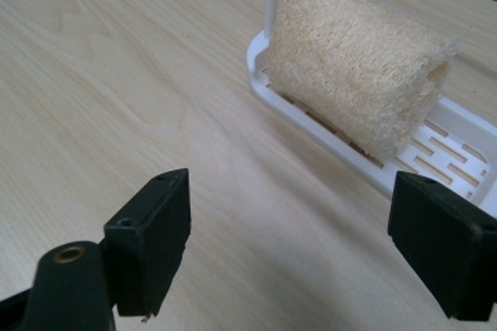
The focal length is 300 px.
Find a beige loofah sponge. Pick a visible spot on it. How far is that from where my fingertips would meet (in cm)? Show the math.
Where the fingertips would meet: pixel (284, 182), depth ≈ 11.2 cm
Beige loofah sponge: pixel (356, 59), depth ≈ 12.6 cm
Ahead = object depth - fingertip depth = 12.6 - 11.2 = 1.4 cm
Right of the fingertips ≈ 3.2 cm
Down from the fingertips ≈ -5.1 cm
Distance = sqrt(ahead^2 + right^2 + down^2) = sqrt(1.4^2 + 3.2^2 + (-5.1)^2) = 6.2 cm
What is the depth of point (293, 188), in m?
0.16
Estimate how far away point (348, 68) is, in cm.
12.8
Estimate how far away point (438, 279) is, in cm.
7.3
